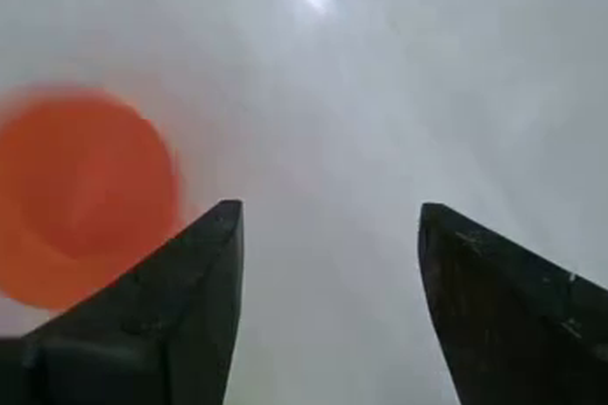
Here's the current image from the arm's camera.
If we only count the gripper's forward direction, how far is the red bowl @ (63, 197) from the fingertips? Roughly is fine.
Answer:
Roughly 22 cm.
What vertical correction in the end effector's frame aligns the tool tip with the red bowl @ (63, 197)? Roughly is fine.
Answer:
11 cm down.
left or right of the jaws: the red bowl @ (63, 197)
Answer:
Left.
